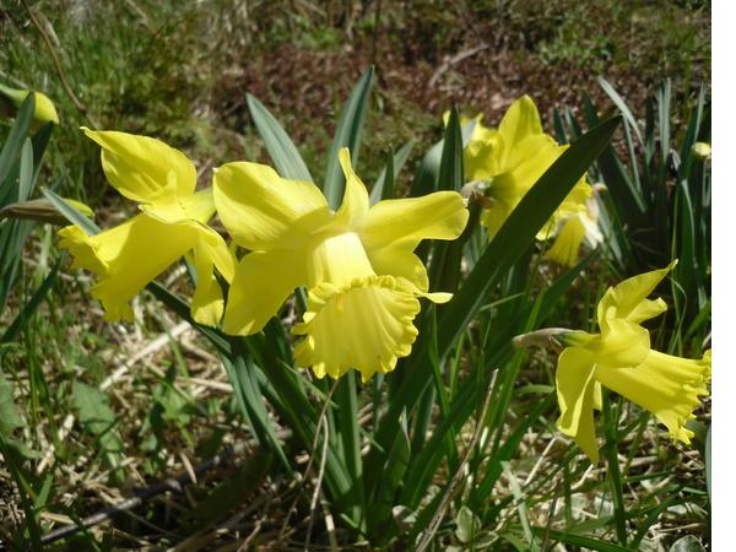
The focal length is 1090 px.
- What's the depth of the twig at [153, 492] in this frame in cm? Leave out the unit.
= 47.8
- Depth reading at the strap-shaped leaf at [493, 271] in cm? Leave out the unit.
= 40.8
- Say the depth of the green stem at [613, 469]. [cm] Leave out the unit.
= 39.2
